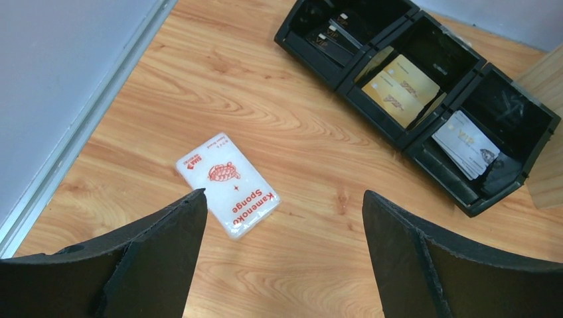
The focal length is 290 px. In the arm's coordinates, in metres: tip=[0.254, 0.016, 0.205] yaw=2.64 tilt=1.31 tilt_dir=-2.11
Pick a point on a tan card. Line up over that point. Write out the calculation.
Tan card: pixel (384, 89)
Spot straight below the gripper: (258, 246)
Error right in the picture ~ 0.178 m
Error up in the picture ~ 0.232 m
Picture right, in the arm's axes = (cos(yaw), sin(yaw)) = (cos(2.64), sin(2.64)) = (-0.877, 0.481)
Picture up, in the arm's axes = (-sin(yaw), cos(yaw)) = (-0.481, -0.877)
Move = error right * picture right + error up * picture up = 0.178 * (-0.877, 0.481) + 0.232 * (-0.481, -0.877) = (-0.268, -0.118) m
New position = tip + move = (0.254, 0.016) + (-0.268, -0.118) = (-0.014, -0.102) m
Length of the move = sqrt((-0.268)**2 + (-0.118)**2) = 0.293 m
Lined up before the move (within 0.02 m)? 0.293 >= 0.02, so no
